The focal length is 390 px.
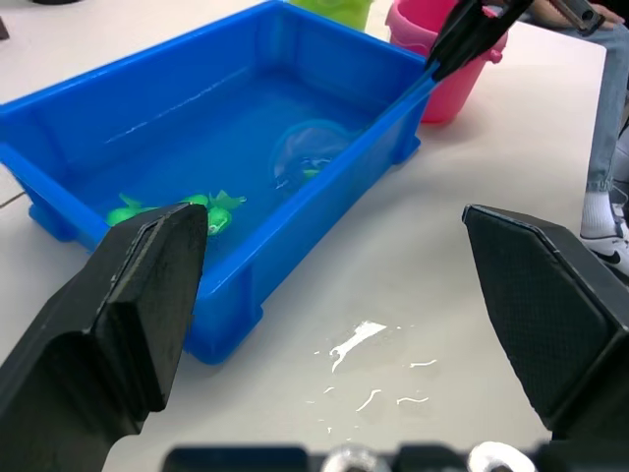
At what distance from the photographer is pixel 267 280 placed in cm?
21.8

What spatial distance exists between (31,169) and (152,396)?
18.4 cm

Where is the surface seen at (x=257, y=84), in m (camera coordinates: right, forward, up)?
(-0.052, 0.352, 0.142)

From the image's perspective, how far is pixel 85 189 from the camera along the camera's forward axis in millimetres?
254

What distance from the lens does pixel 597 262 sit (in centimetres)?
6.5

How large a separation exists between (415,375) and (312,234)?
0.103 meters

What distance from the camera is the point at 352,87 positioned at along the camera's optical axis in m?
0.342

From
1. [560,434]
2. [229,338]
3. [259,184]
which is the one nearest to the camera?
[560,434]

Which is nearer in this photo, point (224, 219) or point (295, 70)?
point (224, 219)

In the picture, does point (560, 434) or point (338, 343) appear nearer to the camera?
point (560, 434)

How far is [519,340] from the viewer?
7.3cm

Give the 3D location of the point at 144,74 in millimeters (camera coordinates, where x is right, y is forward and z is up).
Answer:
(-120, 266, 115)

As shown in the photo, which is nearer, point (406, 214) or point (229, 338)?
point (229, 338)

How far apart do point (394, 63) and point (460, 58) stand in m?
0.069

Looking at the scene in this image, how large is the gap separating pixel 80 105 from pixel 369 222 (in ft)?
0.682

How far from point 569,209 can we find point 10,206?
0.415 m

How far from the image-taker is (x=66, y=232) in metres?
0.231

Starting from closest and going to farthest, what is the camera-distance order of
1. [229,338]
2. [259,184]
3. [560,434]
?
[560,434] → [229,338] → [259,184]

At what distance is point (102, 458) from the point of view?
5.9 cm

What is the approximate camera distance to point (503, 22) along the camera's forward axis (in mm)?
237

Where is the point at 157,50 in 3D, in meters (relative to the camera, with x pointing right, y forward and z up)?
(-0.111, 0.266, 0.132)

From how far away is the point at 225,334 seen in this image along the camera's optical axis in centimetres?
19.6

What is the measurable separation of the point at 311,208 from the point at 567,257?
0.159 metres
